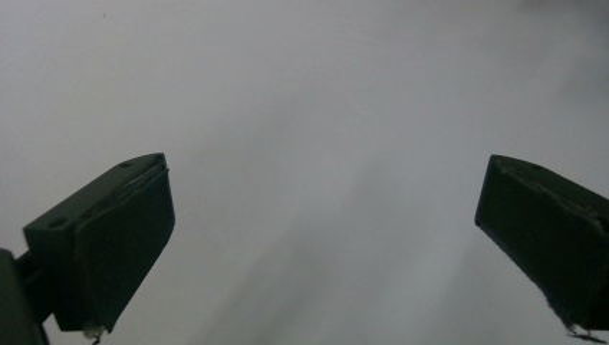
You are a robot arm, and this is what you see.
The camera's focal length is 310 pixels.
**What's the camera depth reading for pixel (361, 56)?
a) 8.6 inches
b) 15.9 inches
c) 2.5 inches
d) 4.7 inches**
a)

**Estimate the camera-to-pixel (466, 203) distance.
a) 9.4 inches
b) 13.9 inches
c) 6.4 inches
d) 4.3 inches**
c)

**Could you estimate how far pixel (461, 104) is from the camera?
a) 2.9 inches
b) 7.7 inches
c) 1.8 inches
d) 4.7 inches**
b)

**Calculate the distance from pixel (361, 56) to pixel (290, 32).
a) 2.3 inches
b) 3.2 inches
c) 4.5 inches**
a)

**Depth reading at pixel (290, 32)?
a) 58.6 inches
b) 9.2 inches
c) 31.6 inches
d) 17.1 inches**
b)

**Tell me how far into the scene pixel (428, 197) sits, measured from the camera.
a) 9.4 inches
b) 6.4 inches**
b)

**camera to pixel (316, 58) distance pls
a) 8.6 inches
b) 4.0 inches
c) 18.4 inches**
a)

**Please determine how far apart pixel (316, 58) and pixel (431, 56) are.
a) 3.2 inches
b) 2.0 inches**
a)

